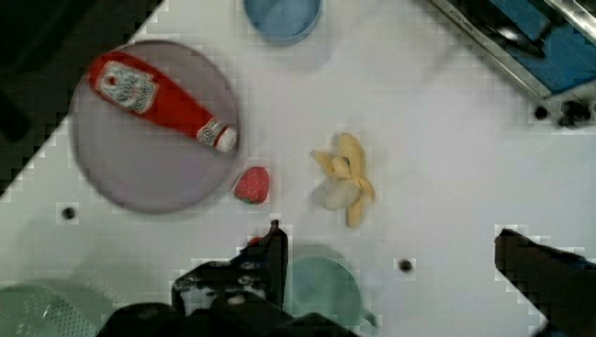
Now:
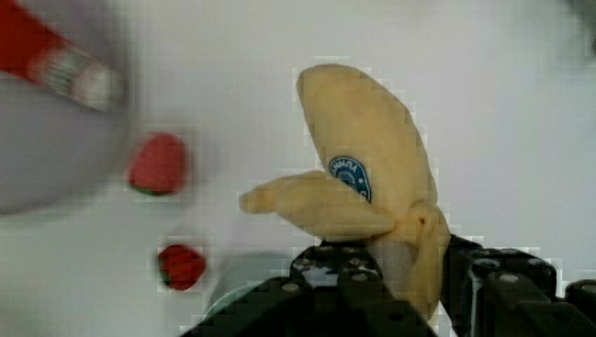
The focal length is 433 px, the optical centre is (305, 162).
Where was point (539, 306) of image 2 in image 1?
on the gripper
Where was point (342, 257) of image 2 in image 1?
on the gripper
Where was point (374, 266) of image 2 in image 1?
on the gripper
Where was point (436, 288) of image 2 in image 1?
moved
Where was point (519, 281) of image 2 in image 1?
on the gripper
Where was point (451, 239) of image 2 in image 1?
on the gripper
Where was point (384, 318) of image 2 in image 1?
on the gripper
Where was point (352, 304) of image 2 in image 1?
on the gripper
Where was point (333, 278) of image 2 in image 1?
on the gripper
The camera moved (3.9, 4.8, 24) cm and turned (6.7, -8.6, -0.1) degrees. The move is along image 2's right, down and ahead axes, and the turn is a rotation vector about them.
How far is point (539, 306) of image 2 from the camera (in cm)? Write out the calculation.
In image 1: it moves with the camera, so can't triangulate
Depth by eye ≈ 9.3 cm
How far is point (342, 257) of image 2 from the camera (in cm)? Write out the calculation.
In image 1: it moves with the camera, so can't triangulate
Depth by eye ≈ 13.3 cm
